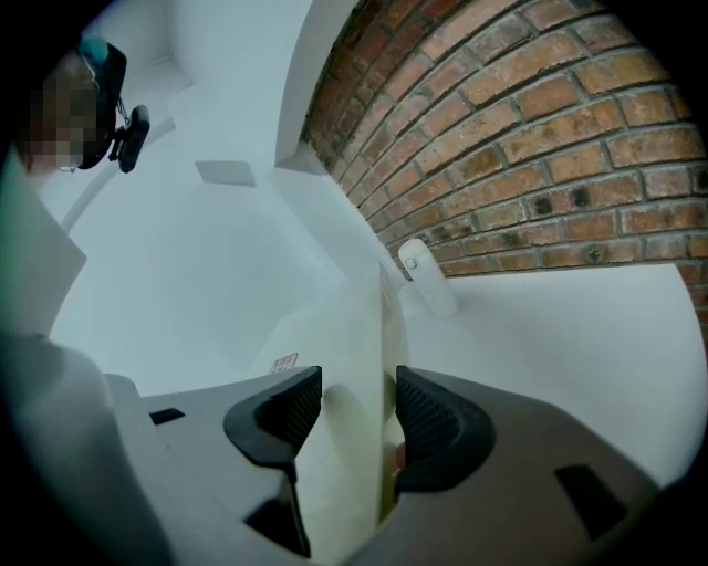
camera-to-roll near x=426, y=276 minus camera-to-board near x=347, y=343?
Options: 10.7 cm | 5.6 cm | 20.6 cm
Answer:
20.6 cm
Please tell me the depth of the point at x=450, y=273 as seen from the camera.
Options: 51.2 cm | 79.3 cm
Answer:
51.2 cm
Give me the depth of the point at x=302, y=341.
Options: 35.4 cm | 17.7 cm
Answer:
17.7 cm
